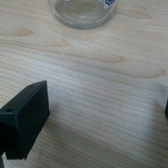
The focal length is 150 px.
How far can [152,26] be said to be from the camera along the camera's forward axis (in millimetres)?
137

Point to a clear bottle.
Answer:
(84,12)

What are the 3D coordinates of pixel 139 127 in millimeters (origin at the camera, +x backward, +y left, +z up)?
(-96, -36, -28)

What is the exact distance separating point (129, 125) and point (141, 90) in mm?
27

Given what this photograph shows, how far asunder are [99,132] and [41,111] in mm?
43

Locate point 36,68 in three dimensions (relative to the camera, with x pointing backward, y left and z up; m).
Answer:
(-0.122, 0.037, 0.012)

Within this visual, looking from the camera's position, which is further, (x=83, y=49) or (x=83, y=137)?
(x=83, y=49)

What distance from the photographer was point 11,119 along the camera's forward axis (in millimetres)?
52

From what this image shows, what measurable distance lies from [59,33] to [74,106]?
71mm

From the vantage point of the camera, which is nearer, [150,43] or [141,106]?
[141,106]

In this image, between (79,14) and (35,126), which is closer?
(35,126)

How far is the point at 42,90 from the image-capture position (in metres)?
0.072

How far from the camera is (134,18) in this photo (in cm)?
14.3

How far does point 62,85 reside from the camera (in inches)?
4.46

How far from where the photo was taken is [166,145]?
0.091 meters

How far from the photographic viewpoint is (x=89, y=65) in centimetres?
12.0

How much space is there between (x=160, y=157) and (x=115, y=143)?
0.090ft

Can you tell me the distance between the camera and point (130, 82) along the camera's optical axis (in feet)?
0.365
